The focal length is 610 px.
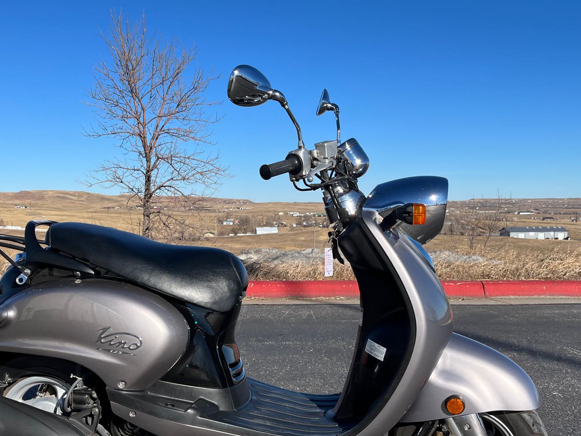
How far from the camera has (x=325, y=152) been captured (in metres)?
2.74

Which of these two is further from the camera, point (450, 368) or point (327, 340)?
point (327, 340)

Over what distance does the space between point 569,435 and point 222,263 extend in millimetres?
2415

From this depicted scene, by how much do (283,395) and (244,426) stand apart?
22.4 inches

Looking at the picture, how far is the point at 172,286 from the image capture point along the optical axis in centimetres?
255

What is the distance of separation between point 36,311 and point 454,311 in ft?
21.1

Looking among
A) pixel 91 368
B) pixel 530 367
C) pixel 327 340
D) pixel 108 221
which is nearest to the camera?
pixel 91 368

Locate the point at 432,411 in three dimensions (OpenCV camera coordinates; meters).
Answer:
(0.58, 0.79, 2.48)

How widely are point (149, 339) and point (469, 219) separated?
14158 mm

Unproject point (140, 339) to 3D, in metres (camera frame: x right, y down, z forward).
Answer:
(-0.62, 0.50, 2.48)

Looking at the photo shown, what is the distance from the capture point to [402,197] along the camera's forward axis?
2.66m

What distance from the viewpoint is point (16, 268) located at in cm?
272

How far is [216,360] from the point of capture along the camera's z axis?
2677 millimetres

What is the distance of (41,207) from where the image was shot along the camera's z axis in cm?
5860

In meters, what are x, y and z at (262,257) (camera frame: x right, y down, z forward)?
(-0.57, 0.82, 12.57)

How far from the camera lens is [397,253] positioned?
257 centimetres

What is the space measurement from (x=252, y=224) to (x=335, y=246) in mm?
33747

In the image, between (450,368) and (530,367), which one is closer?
(450,368)

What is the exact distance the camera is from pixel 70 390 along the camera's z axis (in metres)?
2.52

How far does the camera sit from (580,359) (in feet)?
17.9

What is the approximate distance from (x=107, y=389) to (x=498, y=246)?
45.9ft

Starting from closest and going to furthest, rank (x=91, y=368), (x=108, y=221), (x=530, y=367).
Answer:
(x=91, y=368)
(x=530, y=367)
(x=108, y=221)

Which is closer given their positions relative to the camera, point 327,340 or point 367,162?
point 367,162
